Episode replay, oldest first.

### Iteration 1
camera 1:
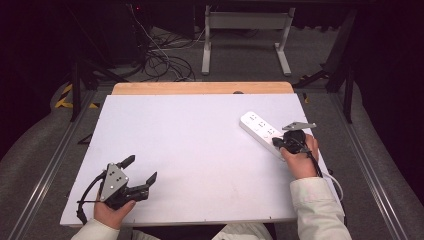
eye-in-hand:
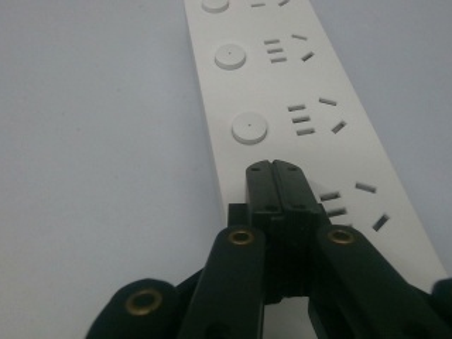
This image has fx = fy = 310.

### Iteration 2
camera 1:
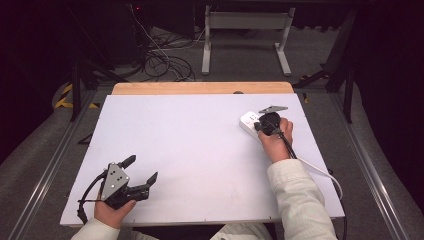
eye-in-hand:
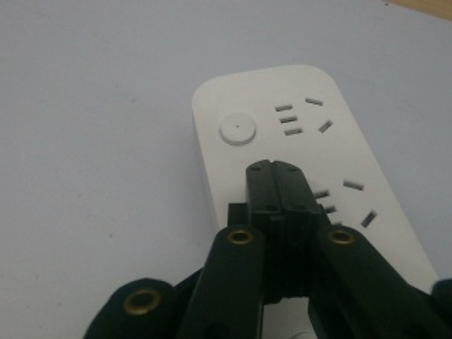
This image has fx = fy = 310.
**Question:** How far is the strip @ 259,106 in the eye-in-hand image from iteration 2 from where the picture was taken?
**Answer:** 131 millimeters

